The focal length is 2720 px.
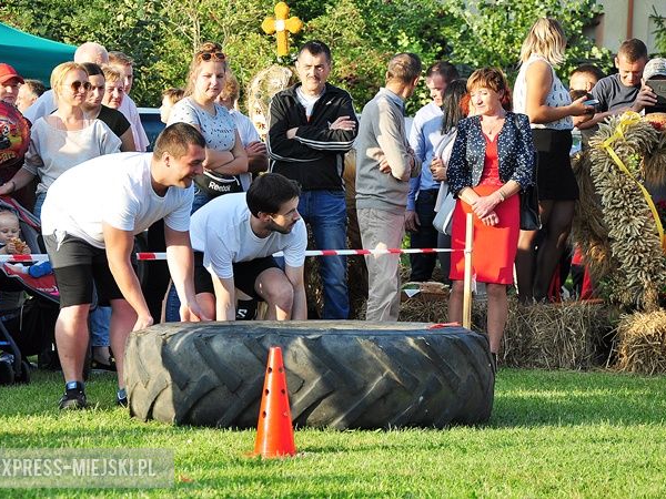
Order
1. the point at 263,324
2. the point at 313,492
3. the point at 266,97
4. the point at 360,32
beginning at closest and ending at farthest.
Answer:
the point at 313,492
the point at 263,324
the point at 266,97
the point at 360,32

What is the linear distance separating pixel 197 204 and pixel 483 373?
20.7 ft

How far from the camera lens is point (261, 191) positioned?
52.3 ft

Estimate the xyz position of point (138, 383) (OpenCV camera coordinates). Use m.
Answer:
(-1.00, 0.69, 13.98)

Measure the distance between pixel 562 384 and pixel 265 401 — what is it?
660 cm

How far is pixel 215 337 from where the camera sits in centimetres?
1350

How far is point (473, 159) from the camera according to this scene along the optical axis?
19.6m

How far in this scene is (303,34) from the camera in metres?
43.6

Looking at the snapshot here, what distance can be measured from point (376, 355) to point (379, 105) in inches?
310

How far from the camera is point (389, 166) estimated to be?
20876 mm

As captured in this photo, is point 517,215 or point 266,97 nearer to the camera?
point 517,215

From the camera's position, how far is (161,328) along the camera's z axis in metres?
14.1

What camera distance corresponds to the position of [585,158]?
2208 centimetres

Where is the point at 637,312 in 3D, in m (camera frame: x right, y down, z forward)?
(2.36, 0.48, 21.07)

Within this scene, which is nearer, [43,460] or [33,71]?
[43,460]

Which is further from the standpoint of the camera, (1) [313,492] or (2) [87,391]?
(2) [87,391]

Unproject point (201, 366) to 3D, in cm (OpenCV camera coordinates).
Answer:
(-65, 58, 1341)

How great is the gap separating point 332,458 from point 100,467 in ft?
3.56

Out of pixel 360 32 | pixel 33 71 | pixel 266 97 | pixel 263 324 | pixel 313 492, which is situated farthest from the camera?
pixel 360 32

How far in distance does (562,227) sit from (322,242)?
6.70 ft

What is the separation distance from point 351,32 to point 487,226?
2319 centimetres

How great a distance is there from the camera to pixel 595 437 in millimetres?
13332

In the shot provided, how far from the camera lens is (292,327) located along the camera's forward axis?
1465 cm
